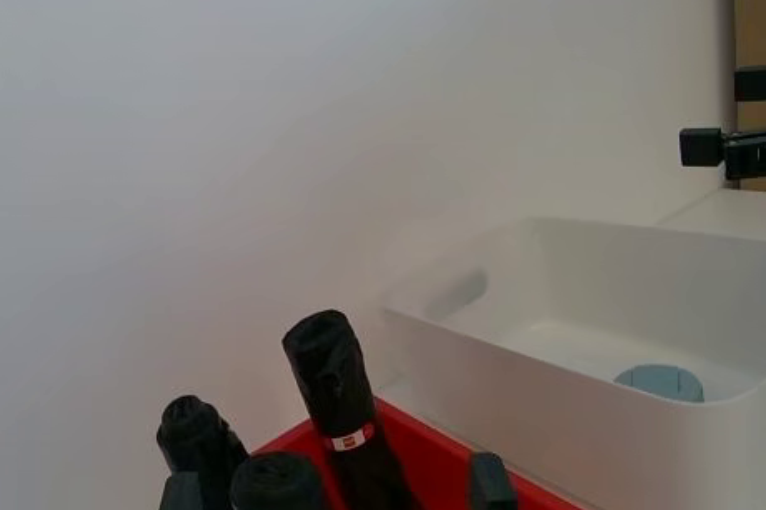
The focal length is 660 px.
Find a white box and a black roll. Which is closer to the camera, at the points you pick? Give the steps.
White box: pixel (517, 329), depth ≈ 63.2 cm
Black roll: pixel (322, 345), depth ≈ 39.4 cm
Comparison: 39.4 < 63.2
Answer: black roll
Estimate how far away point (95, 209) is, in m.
0.476
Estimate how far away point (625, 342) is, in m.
0.565
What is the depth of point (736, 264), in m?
0.464
